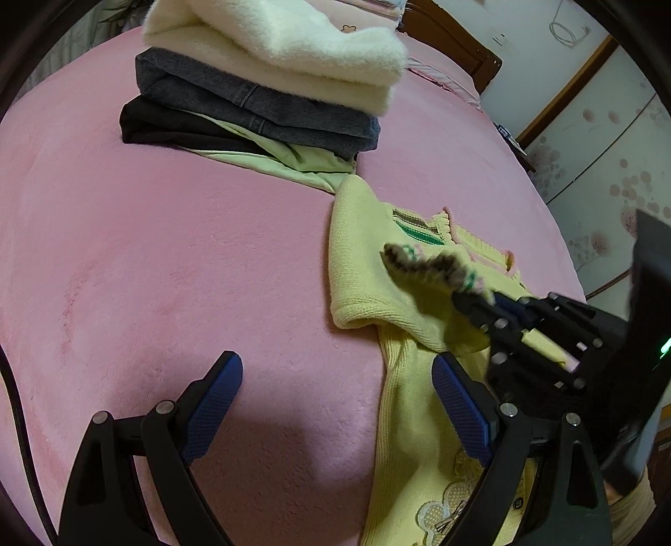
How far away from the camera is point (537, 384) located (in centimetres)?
9.7

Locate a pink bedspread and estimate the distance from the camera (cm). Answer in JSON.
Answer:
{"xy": [147, 252], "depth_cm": 13.6}

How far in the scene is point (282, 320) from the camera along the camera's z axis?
15.2 cm

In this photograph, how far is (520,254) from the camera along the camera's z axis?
1.147 ft

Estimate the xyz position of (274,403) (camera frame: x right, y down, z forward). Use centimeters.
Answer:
(-3.2, 6.3, 12.5)

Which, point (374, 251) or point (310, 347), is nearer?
point (310, 347)

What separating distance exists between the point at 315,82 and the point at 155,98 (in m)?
0.153

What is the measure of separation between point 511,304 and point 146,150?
12.85 inches

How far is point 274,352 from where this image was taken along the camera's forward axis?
0.140 m

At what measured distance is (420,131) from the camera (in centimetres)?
41.3

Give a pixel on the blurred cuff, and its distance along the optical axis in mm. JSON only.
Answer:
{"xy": [432, 265], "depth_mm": 162}

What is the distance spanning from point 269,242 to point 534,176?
81.18 inches

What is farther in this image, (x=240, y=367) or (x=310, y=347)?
(x=310, y=347)

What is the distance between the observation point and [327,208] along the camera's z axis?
0.216m

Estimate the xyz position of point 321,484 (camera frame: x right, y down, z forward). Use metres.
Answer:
(-0.007, 0.108, 0.110)

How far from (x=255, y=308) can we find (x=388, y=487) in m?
0.133

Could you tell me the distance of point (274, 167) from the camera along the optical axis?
21.3 cm

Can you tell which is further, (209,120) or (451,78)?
(451,78)

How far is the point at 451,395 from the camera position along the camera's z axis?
0.088m
